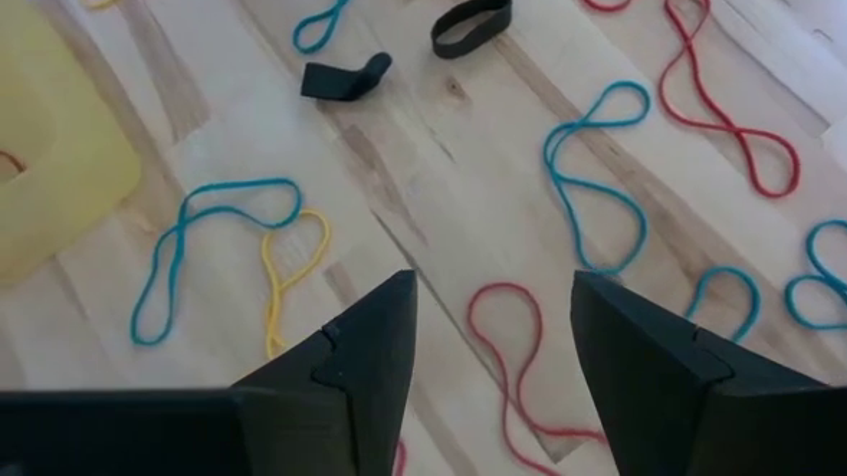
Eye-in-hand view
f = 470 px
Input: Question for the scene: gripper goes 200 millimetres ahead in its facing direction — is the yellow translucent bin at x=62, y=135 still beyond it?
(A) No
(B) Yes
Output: (A) No
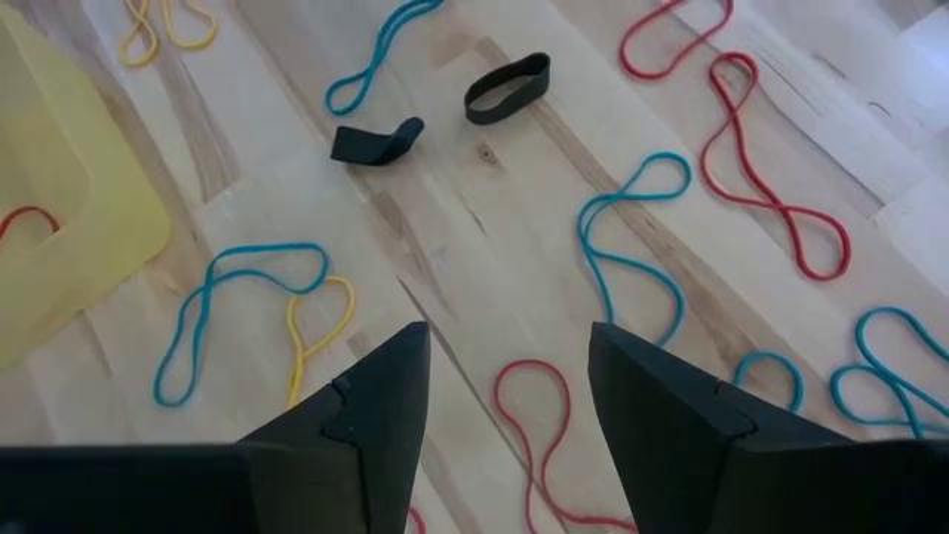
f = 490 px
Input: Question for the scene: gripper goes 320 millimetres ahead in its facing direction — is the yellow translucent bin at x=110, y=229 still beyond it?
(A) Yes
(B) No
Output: (B) No
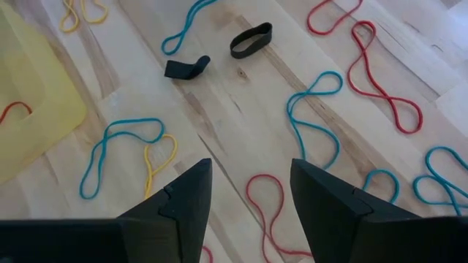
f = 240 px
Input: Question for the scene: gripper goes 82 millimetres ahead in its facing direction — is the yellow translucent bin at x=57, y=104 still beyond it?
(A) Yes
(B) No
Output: (A) Yes
